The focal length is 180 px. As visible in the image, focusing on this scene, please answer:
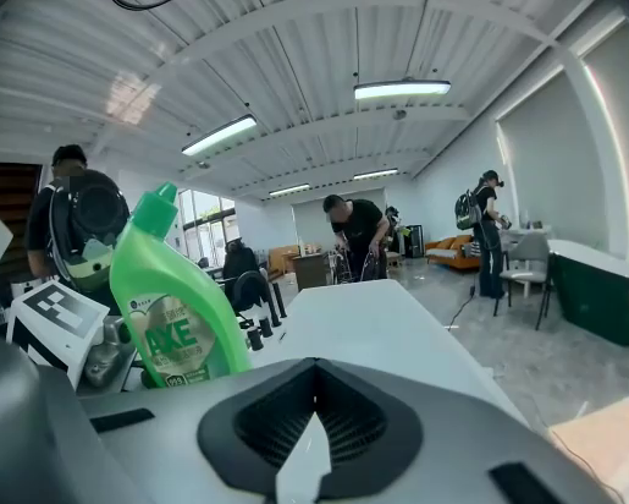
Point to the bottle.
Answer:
[172,297]

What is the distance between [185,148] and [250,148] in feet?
3.524

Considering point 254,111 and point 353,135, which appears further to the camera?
point 353,135

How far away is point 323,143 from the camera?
3285 mm

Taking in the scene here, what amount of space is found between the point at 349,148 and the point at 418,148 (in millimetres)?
1655

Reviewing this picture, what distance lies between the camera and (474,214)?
1.629 meters

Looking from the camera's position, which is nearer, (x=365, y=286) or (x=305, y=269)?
(x=365, y=286)

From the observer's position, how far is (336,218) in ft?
5.142

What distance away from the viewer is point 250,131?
2.519 m

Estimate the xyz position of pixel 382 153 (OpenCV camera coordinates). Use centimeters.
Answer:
(157.1, -231.1, 390.9)

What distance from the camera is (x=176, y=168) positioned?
2.863 m

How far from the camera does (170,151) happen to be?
2.323m

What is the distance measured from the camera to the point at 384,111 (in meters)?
2.307

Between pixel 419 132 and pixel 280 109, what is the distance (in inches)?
102.96

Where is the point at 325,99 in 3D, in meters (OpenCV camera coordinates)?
(0.138, -2.036, 2.099)

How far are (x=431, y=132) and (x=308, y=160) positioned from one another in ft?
8.593

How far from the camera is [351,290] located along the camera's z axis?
122.1 centimetres

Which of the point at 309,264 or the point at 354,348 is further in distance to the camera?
the point at 309,264
